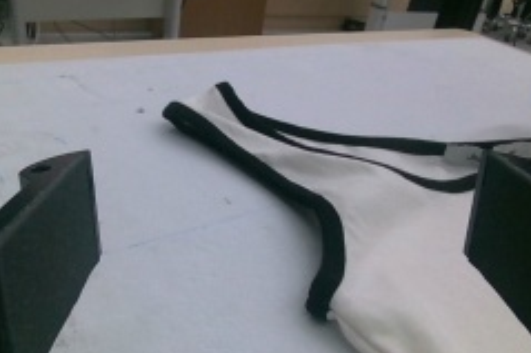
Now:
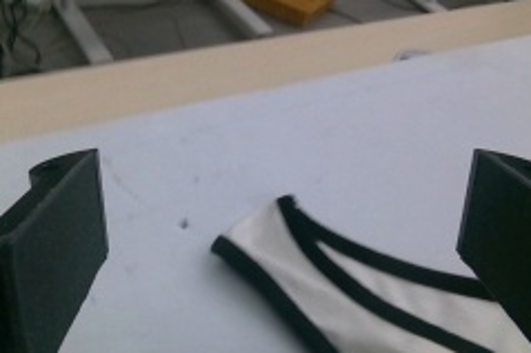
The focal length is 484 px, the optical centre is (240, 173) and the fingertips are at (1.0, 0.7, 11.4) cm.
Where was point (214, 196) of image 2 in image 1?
[165, 97]
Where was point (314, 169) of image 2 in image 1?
[247, 84]
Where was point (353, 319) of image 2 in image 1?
[280, 148]
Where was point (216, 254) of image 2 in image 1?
[168, 120]
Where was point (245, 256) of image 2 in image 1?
[191, 110]
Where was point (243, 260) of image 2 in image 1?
[189, 117]
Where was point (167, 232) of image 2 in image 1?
[126, 113]
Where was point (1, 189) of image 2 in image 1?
out of view
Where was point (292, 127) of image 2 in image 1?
[229, 66]
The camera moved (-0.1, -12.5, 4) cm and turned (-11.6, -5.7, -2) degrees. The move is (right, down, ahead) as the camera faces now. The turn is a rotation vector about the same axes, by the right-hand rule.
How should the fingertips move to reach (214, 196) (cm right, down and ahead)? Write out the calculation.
In image 1: (165, 97)
Lens distortion: small
With the camera's turn undone = (165, 97) rotated by (11.6, 5.7, 2) degrees = (216, -9)
Parallax in y = -9 − 196 = -205 px
Pixels from centre = -9 − 173 = -182 px
Depth = (focal length × move down − pixels from centre × move ahead) ÷ parallax = (484 × (-12.5) − (-182) × 4) ÷ (-205) = (-6050 − (-728)) ÷ (-205) = -5322 ÷ (-205) = 26.0 cm
Right of the camera = (x − centre x) × depth ÷ focal length = (214 − 240) × 26.0 ÷ 484 = -1.4 cm
Down from the camera = (y − centre y) × depth ÷ focal length = (196 − 173) × 26.0 ÷ 484 = 1.2 cm
From the fingertips = (right, down, depth) − fingertips = (-1.4, 1.2, 26.0) − (1.0, 0.7, 11.4) = (-2.4, 0.5, 14.6) cm
Would closing now pinch that exact spot? no
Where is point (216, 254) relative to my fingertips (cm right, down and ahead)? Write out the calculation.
In image 1: (168, 120)
Lens distortion: small
With the camera's turn undone = (168, 120) rotated by (11.6, 5.7, 2) degrees = (218, 16)
Parallax in y = 16 − 254 = -238 px
Pixels from centre = 16 − 173 = -157 px
Depth = (focal length × move down − pixels from centre × move ahead) ÷ parallax = (484 × (-12.5) − (-157) × 4) ÷ (-238) = (-6050 − (-628)) ÷ (-238) = -5422 ÷ (-238) = 22.8 cm
Right of the camera = (x − centre x) × depth ÷ focal length = (216 − 240) × 22.8 ÷ 484 = -1.1 cm
Down from the camera = (y − centre y) × depth ÷ focal length = (254 − 173) × 22.8 ÷ 484 = 3.8 cm
From the fingertips = (right, down, depth) − fingertips = (-1.1, 3.8, 22.8) − (1.0, 0.7, 11.4) = (-2.1, 3.1, 11.4) cm
Would closing now pinch that exact spot? no
